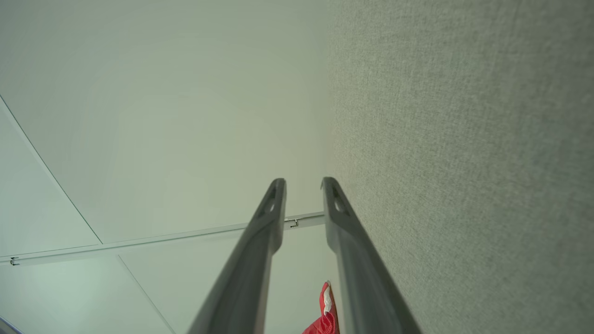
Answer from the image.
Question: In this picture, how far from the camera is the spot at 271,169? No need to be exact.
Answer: about 79cm

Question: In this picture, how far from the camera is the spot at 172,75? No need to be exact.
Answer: about 60cm

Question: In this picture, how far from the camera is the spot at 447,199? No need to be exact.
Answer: about 13cm

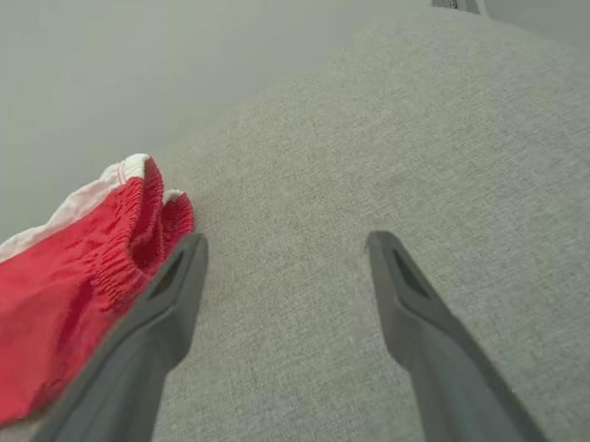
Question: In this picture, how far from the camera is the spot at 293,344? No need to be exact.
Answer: about 18cm

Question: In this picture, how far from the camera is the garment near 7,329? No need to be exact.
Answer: about 20cm

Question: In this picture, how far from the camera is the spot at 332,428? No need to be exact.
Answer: about 15cm

